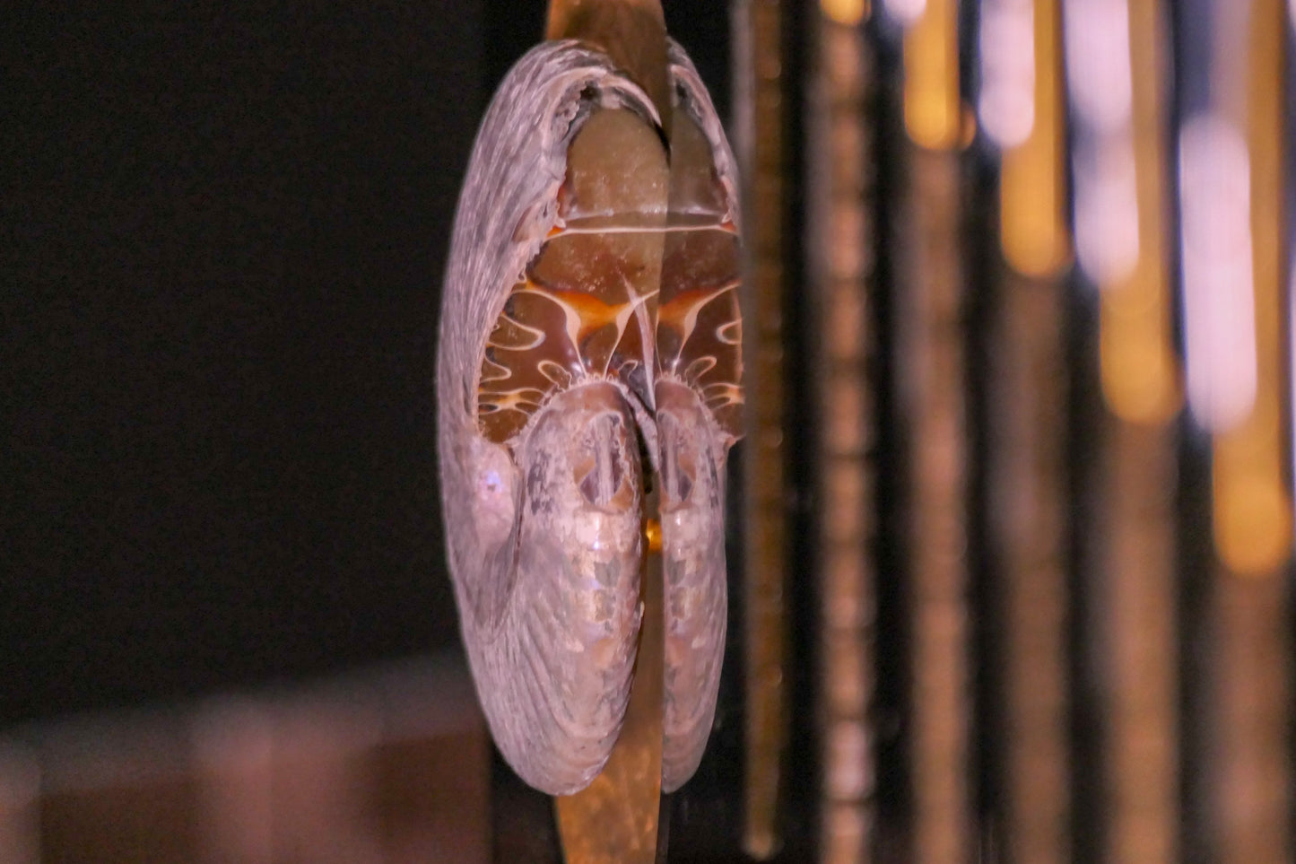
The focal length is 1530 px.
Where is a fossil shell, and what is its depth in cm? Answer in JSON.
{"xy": [587, 400], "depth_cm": 22.0}
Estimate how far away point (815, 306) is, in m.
0.17
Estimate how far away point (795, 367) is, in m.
0.18
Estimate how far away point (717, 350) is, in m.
0.21
